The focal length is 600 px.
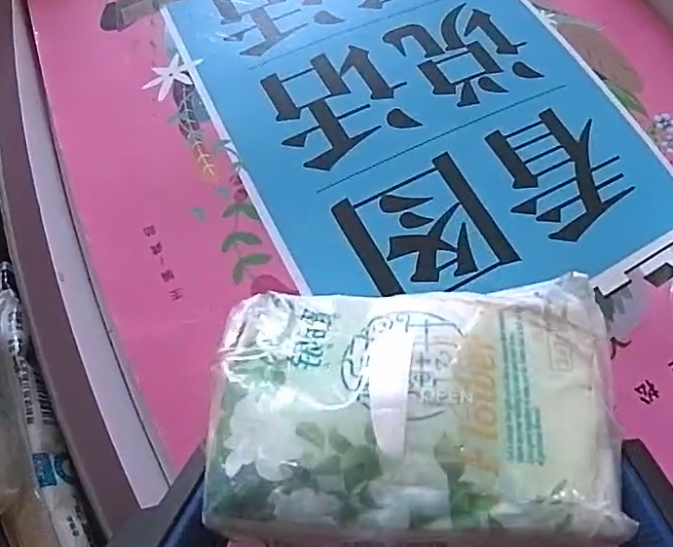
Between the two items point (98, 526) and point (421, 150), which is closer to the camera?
point (98, 526)

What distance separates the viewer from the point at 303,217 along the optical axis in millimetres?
157

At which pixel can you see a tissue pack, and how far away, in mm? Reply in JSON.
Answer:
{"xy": [413, 420], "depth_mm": 95}

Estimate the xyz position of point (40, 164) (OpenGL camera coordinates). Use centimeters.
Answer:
(-8.9, 3.2, -16.1)

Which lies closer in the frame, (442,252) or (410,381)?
(410,381)

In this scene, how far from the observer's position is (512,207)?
15.5cm

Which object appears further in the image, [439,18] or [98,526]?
[439,18]

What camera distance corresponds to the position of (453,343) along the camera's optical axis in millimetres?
102

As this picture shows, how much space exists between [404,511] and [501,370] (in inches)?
1.15

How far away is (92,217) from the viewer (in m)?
0.160

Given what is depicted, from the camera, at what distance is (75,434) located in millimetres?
109

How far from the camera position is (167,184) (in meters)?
0.163

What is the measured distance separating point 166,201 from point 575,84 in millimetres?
129

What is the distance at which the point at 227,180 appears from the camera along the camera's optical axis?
0.163 meters

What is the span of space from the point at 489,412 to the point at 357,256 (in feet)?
0.217

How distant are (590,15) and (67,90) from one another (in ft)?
0.596

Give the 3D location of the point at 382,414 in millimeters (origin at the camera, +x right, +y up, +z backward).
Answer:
(7, -23, -96)

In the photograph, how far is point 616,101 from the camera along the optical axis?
0.169 m
